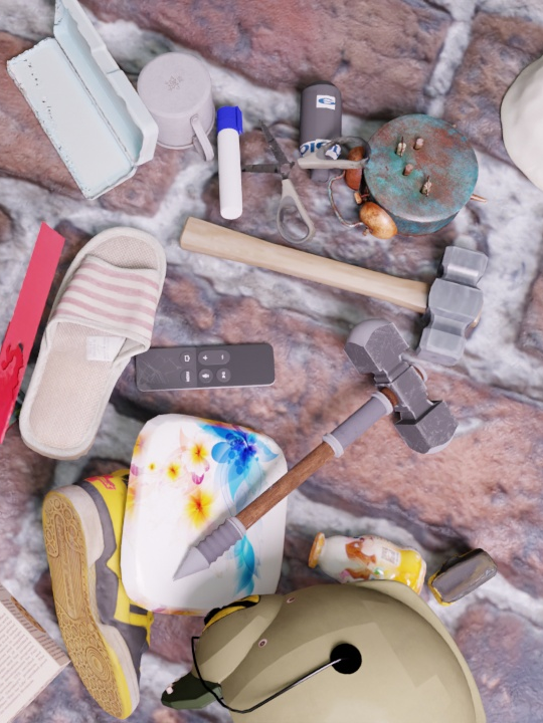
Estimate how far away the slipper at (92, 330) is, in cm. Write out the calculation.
Edge pixels: (131, 227), (57, 459)
Real span across the view: about 25.2 cm
Span in pixels = sqrt((131 - 57)^2 + (459 - 227)^2) = 244 px
Focal length: about 920 px
Distance = focal length * real span / span in pixels = 920 * 25.2 / 244 = 95.0 cm
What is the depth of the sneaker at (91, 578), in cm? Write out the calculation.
Edge pixels: (81, 480), (122, 718)
Real span across the view: about 23.5 cm
Span in pixels = sqrt((122 - 81)^2 + (718 - 480)^2) = 242 px
Distance = focal length * real span / span in pixels = 920 * 23.5 / 242 = 89.3 cm
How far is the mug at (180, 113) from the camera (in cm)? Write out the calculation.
Edge pixels: (190, 55), (207, 161)
Real span across the view: about 11.7 cm
Span in pixels = sqrt((207 - 190)^2 + (161 - 55)^2) = 107 px
Distance = focal length * real span / span in pixels = 920 * 11.7 / 107 = 100.6 cm
